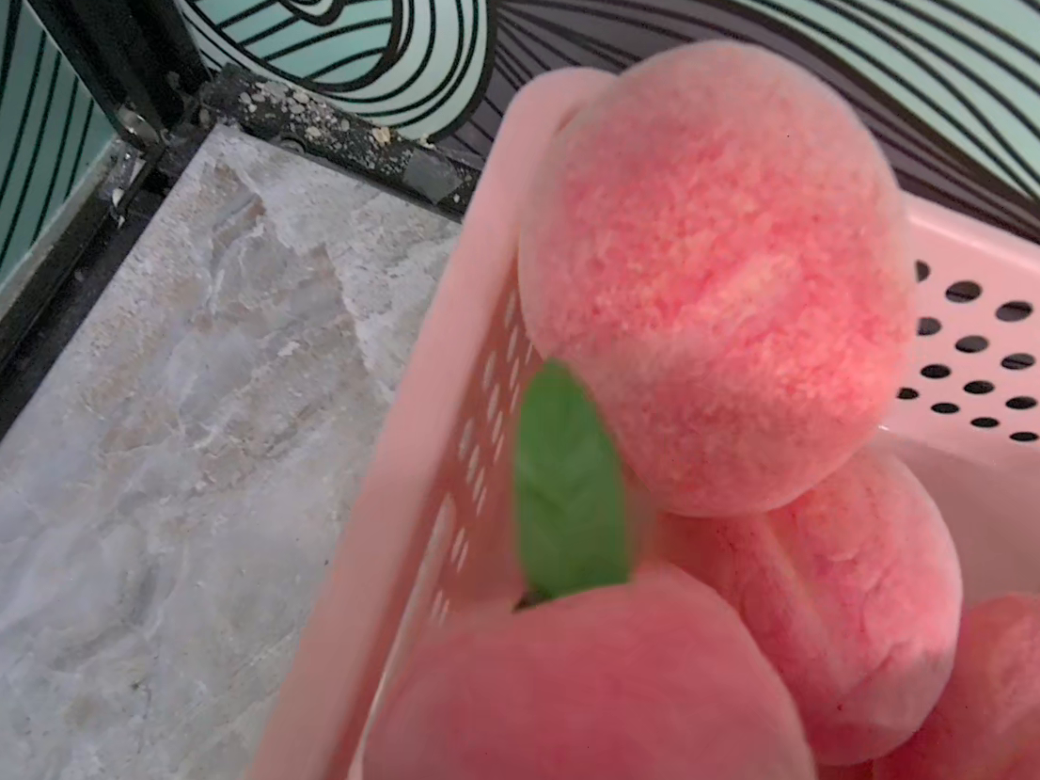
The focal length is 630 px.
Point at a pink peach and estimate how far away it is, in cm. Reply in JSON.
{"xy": [716, 279], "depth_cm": 9.6}
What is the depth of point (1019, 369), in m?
0.18
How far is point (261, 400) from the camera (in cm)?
19.2
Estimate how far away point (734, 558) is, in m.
0.14
